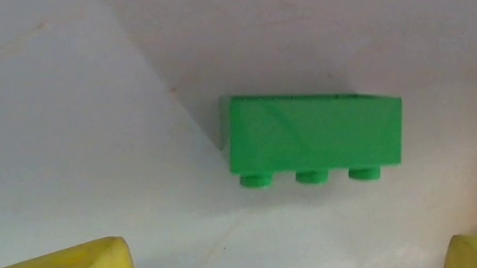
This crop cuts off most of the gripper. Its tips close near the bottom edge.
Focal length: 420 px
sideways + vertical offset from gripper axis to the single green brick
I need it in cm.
0.7 cm right, then 1.7 cm up
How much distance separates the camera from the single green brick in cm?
10.9 cm
